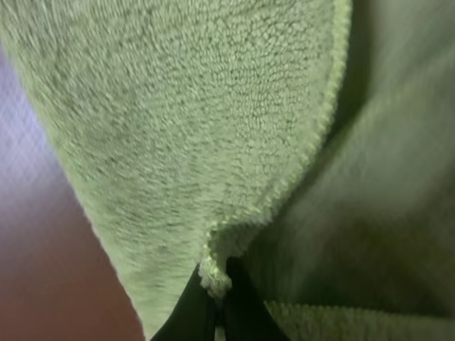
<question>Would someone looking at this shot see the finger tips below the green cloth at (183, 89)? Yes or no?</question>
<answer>Yes.</answer>
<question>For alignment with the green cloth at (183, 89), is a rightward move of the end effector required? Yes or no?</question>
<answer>no</answer>
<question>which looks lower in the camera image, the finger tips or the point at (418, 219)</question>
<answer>In the camera image, the finger tips appear lower than the point at (418, 219).</answer>
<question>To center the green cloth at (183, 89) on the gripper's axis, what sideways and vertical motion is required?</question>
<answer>Shift 11 mm left and 52 mm up.</answer>
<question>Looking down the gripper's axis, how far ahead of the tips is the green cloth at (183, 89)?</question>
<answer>39 mm or so.</answer>
